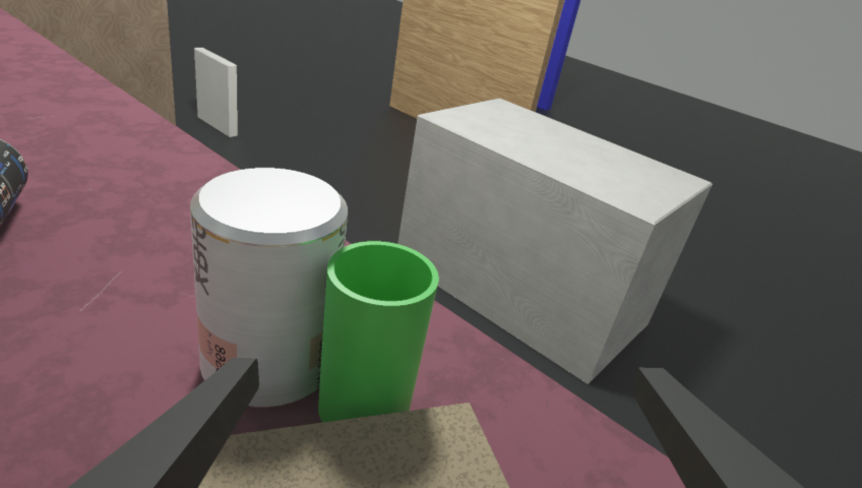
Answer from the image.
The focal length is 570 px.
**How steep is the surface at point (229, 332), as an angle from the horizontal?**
90 deg

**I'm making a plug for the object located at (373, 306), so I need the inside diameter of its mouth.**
0.05 meters

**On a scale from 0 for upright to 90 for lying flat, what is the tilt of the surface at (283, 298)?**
0 deg

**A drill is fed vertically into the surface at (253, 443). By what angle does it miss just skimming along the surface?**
90 deg

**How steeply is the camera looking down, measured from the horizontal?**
31 deg

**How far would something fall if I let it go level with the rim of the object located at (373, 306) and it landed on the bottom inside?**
0.09 meters

